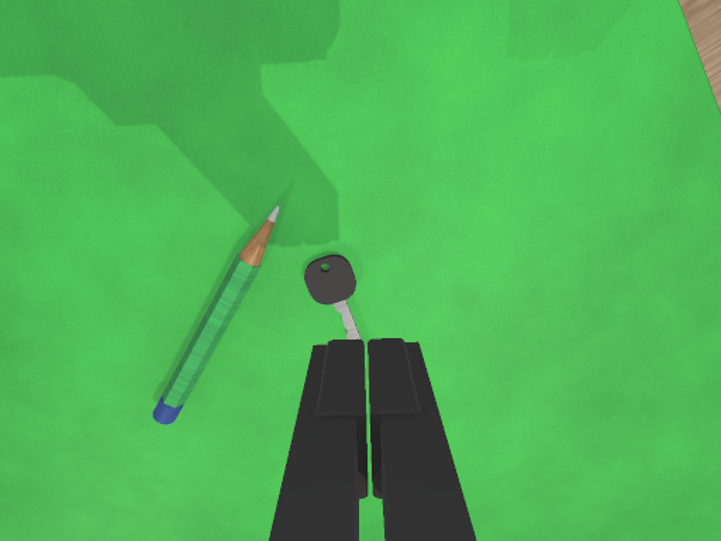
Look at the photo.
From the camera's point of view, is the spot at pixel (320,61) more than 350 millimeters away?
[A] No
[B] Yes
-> A
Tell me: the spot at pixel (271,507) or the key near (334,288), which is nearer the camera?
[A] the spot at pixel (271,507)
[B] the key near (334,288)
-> B
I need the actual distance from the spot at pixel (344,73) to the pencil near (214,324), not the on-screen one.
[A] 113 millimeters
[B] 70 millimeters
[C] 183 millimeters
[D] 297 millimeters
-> A
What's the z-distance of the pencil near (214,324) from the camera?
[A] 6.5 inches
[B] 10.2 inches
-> A
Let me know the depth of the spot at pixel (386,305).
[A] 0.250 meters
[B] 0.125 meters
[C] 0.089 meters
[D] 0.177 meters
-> D
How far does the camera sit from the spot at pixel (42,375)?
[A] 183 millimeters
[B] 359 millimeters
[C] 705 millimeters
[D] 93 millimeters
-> A
